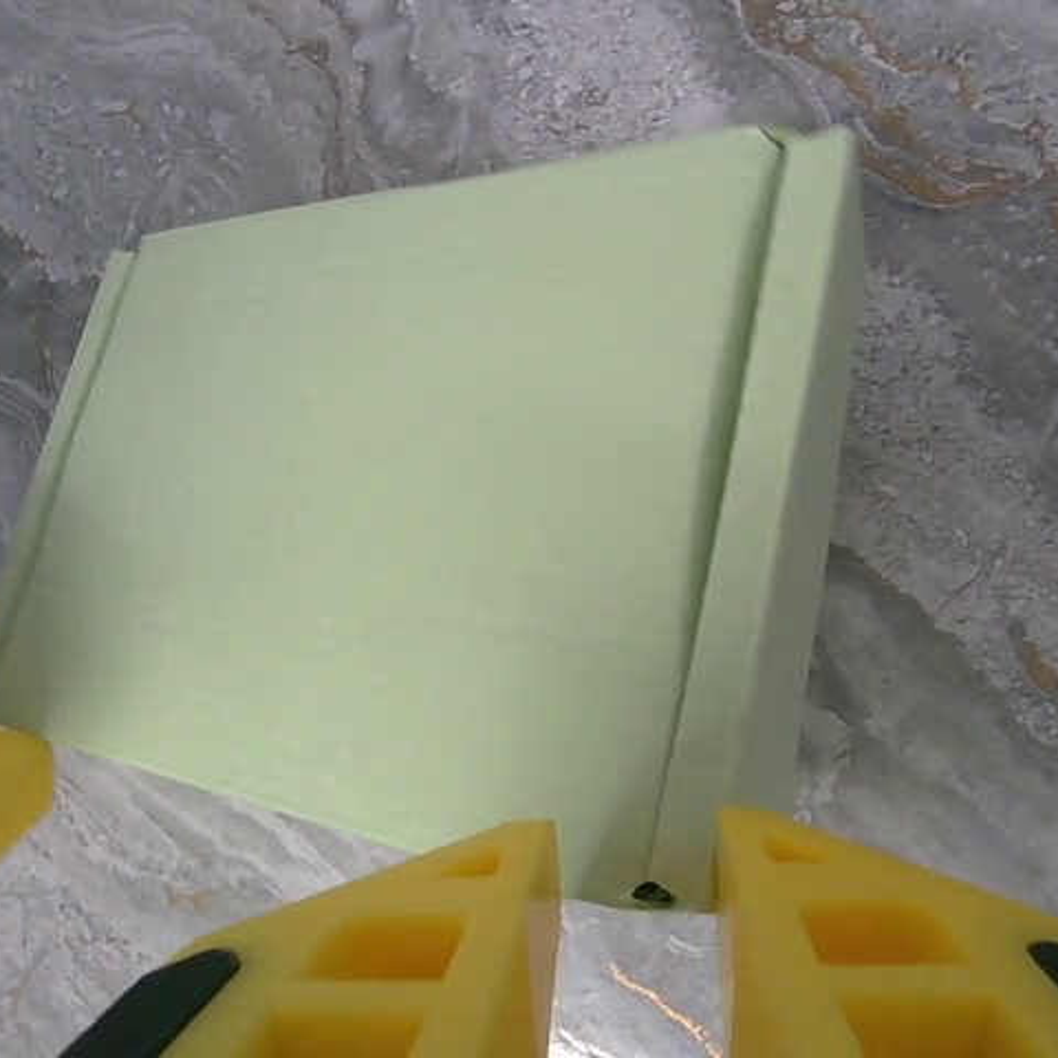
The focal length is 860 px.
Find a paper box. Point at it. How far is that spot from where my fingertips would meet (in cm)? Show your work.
Where the fingertips would meet: at (629, 855), depth ≈ 9.3 cm
Paper box: at (424, 534), depth ≈ 12.5 cm
Forward = object depth − fingertip depth = 12.5 − 9.3 = 3.2 cm
Right of the fingertips ≈ -2.9 cm
Down from the fingertips ≈ -3.5 cm
Total distance = √(forward² + right² + down²) = √(3.2² + (-2.9)² + (-3.5)²) = 5.6 cm
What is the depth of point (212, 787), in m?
0.130
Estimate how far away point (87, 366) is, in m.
0.177
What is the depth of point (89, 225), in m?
0.246
